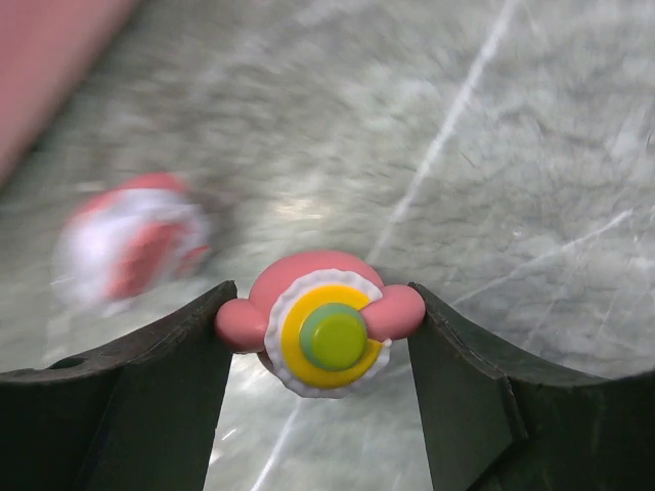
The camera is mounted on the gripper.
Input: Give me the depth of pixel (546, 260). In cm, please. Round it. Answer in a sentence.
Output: The image puts pixel (546, 260) at a depth of 17 cm.
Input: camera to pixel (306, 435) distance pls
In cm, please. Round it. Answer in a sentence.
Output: Seen from the camera, pixel (306, 435) lies at a depth of 18 cm.
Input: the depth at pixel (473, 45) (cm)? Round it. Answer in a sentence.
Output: In this image, the depth of pixel (473, 45) is roughly 18 cm.
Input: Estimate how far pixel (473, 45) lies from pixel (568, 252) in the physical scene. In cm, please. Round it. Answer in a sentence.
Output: Pixel (568, 252) and pixel (473, 45) sit about 10 cm from each other.
